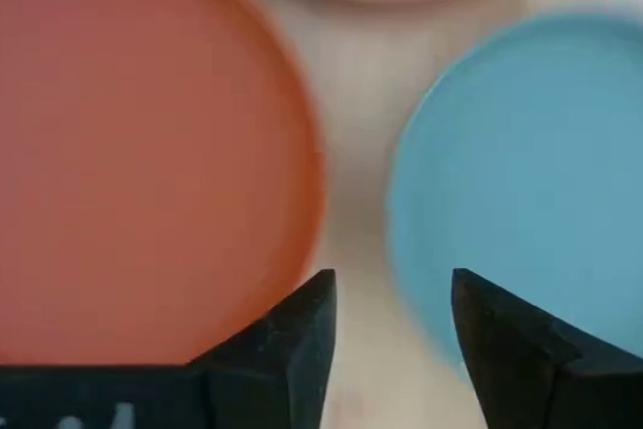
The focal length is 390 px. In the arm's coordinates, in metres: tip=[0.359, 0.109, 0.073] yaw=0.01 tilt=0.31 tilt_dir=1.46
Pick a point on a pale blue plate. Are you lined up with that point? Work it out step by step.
Pale blue plate: pixel (568, 179)
Going straight down, the gripper lands at: (377, 244)
Error right in the picture ≈ 0.098 m
Error up in the picture ≈ 0.034 m
Picture right, in the arm's axes = (cos(yaw), sin(yaw)) = (cos(0.01), sin(0.01)) = (1.000, 0.010)
Picture up, in the arm's axes = (-sin(yaw), cos(yaw)) = (-0.010, 1.000)
Move = error right * picture right + error up * picture up = 0.098 * (1.000, 0.010) + 0.034 * (-0.010, 1.000) = (0.098, 0.035) m
New position = tip + move = (0.359, 0.109) + (0.098, 0.035) = (0.457, 0.144) m
Distance to move = sqrt(0.098^2 + 0.035^2) = 0.104 m
Lined up (within 0.02 m)? 0.104 >= 0.02, so no
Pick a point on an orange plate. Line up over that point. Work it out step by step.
Orange plate: pixel (125, 167)
Going straight down, the gripper lands at: (377, 244)
Error right in the picture ≈ -0.120 m
Error up in the picture ≈ 0.038 m
Picture right, in the arm's axes = (cos(yaw), sin(yaw)) = (cos(0.01), sin(0.01)) = (1.000, 0.010)
Picture up, in the arm's axes = (-sin(yaw), cos(yaw)) = (-0.010, 1.000)
Move = error right * picture right + error up * picture up = -0.120 * (1.000, 0.010) + 0.038 * (-0.010, 1.000) = (-0.120, 0.037) m
New position = tip + move = (0.359, 0.109) + (-0.120, 0.037) = (0.239, 0.146) m
Distance to move = sqrt((-0.120)^2 + 0.037^2) = 0.126 m
Lined up before the move (within 0.02 m)? 0.126 >= 0.02, so no
